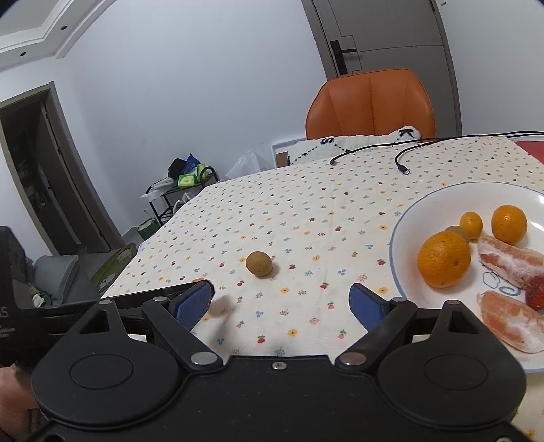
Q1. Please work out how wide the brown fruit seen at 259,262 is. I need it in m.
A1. 0.029 m

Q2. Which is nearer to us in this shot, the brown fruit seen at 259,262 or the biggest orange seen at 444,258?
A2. the biggest orange

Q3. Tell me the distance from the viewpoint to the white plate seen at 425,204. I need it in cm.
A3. 21.1 cm

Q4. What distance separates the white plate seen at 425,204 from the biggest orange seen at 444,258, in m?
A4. 0.079 m

